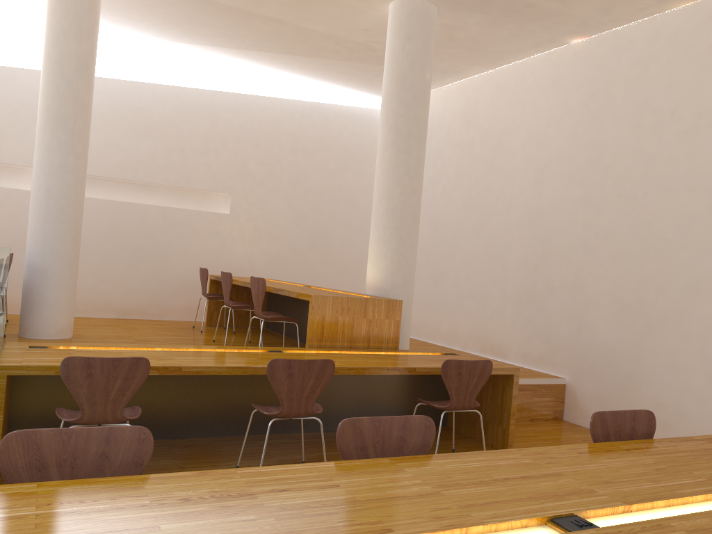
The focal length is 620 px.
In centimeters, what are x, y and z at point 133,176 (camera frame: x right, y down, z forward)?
(-264, -107, 731)

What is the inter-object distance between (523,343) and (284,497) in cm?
488

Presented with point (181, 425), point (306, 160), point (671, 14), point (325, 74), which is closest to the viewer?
point (181, 425)

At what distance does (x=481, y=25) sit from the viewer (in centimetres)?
565

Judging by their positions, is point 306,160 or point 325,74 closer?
point 325,74

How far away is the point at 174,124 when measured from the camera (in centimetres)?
751

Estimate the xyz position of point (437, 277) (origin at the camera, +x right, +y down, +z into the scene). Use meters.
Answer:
(0.99, 0.12, 7.52)

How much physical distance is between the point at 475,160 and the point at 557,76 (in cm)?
137

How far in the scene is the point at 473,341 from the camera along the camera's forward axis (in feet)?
22.3

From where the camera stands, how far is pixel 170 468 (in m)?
3.43

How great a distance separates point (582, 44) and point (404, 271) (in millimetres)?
2721

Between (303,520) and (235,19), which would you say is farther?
(235,19)

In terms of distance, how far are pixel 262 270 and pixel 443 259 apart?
236 cm

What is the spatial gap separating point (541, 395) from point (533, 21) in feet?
10.8

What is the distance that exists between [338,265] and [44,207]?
412 cm

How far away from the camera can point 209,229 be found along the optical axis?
7.74 meters

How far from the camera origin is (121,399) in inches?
114

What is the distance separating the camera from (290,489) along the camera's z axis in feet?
5.32

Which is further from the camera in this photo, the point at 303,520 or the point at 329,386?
the point at 329,386

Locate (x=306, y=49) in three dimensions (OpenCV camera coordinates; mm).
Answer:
(-552, -2414, 6851)

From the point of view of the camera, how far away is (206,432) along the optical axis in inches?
161

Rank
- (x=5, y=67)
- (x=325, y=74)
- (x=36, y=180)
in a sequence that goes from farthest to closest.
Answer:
1. (x=325, y=74)
2. (x=5, y=67)
3. (x=36, y=180)

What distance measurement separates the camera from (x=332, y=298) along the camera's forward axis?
14.8 ft
